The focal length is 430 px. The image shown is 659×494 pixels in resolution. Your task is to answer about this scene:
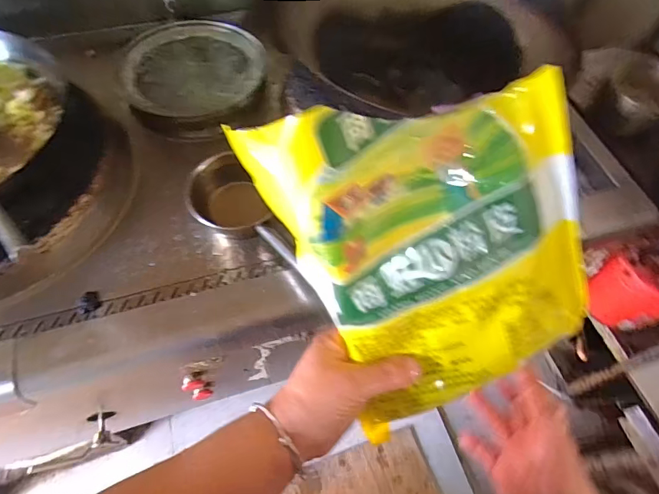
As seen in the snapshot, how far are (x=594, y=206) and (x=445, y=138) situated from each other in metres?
0.66

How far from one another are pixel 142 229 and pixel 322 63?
0.46 m

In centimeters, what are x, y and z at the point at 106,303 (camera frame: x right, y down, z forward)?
(-35.9, 9.2, 69.9)

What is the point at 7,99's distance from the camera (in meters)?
0.72

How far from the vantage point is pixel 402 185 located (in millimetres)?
268

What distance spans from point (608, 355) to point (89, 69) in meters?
1.47

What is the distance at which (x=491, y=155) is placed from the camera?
274 mm

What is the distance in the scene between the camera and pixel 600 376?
122.4 centimetres

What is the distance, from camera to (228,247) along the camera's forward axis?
744 millimetres

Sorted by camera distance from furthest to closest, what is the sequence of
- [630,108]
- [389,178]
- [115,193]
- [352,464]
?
[352,464], [630,108], [115,193], [389,178]

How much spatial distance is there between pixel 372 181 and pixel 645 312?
3.509 feet

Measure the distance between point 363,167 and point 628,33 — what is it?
131.4 cm

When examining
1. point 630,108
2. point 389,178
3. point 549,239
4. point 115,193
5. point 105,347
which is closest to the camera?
point 389,178

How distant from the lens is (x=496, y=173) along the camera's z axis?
0.28 m

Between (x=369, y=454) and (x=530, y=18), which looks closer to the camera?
(x=530, y=18)

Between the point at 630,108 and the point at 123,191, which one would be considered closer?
the point at 123,191

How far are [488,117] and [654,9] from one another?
1223 millimetres

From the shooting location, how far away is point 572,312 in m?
0.33

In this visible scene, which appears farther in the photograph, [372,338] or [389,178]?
[372,338]

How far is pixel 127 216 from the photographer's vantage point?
77.2cm

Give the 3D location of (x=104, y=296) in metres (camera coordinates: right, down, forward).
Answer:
(-0.366, 0.081, 0.702)

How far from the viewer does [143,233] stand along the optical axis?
774mm

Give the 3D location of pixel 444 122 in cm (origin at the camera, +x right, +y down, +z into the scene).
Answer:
(6.9, -7.5, 26.2)
